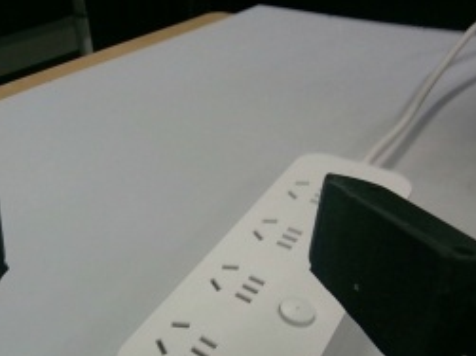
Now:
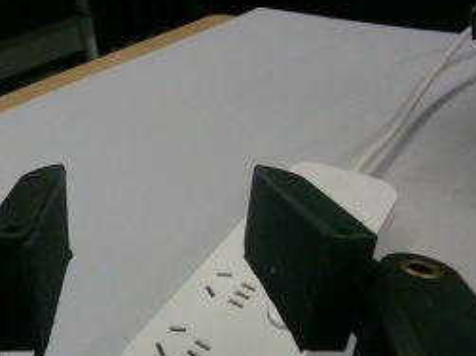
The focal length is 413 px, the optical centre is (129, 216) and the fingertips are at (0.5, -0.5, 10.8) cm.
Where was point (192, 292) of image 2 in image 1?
[195, 286]
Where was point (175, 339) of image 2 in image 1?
[177, 336]
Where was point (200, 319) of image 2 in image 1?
[204, 314]
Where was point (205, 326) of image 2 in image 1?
[211, 322]
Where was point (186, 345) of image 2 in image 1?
[190, 342]
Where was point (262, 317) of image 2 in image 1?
[273, 312]
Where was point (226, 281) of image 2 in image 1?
[233, 274]
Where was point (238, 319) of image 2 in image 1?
[246, 314]
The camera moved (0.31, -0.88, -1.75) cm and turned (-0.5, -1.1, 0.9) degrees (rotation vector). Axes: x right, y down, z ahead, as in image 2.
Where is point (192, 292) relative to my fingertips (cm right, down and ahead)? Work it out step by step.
In image 1: (195, 286)
Lens distortion: small
Without the rotation = (195, 286) rotated by (0.5, 1.1, -0.9) degrees = (204, 281)
Parallax in x = 204 − 192 = 12 px
Pixels from centre = 204 − 129 = 75 px
Depth = (focal length × move right − pixels from centre × move ahead) / parallax = (413 × 0.31 − 75 × (-1.75)) / 12 = (128.03 − (-131.25)) / 12 = 259.28 / 12 = 21.6 cm
Right of the camera = (x − centre x) × depth / focal length = (192 − 129) × 21.6 / 413 = 3.3 cm
Down from the camera = (y − centre y) × depth / focal length = (292 − 216) × 21.6 / 413 = 4.0 cm
From the fingertips = (right, down, depth) − fingertips = (3.3, 4.0, 21.6) − (0.5, -0.5, 10.8) = (2.8, 4.5, 10.8) cm
Between the fingers? no
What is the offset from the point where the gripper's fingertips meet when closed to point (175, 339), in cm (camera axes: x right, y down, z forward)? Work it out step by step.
In image 1: (177, 336)
Lens distortion: small
Without the rotation = (177, 336) rotated by (0.5, 1.1, -0.9) degrees = (187, 332)
Parallax in x = 187 − 175 = 12 px
Pixels from centre = 187 − 129 = 58 px
Depth = (focal length × move right − pixels from centre × move ahead) / parallax = (413 × 0.31 − 58 × (-1.75)) / 12 = (128.03 − (-101.5)) / 12 = 229.53 / 12 = 19.1 cm
Right of the camera = (x − centre x) × depth / focal length = (175 − 129) × 19.1 / 413 = 2.1 cm
Down from the camera = (y − centre y) × depth / focal length = (339 − 216) × 19.1 / 413 = 5.7 cm
From the fingertips = (right, down, depth) − fingertips = (2.1, 5.7, 19.1) − (0.5, -0.5, 10.8) = (1.6, 6.2, 8.3) cm
Between the fingers? no
